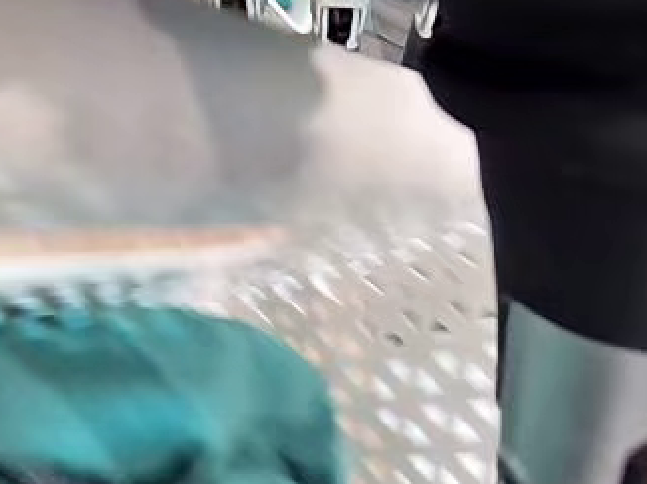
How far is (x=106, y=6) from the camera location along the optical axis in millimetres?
74

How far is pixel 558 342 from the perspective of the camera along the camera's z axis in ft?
0.224

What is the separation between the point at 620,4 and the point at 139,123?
62mm

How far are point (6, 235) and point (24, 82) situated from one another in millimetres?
27

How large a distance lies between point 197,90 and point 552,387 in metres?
0.060

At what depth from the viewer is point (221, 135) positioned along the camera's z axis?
0.086m

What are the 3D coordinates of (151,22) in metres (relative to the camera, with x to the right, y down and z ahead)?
(-0.023, -0.029, 0.077)

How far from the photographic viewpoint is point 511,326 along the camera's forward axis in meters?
0.074

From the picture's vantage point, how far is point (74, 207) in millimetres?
88

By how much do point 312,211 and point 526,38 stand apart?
62mm

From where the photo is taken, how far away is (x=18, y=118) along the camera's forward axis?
7.4cm

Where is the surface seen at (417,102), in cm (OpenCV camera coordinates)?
(1.8, -2.8, 11.8)

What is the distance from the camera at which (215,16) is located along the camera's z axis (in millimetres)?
85

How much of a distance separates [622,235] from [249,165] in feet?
0.181

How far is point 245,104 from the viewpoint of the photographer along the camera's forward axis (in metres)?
0.090

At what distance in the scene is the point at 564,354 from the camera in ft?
0.226

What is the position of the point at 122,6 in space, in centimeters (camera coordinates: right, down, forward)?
(-2.6, -3.0, 7.5)
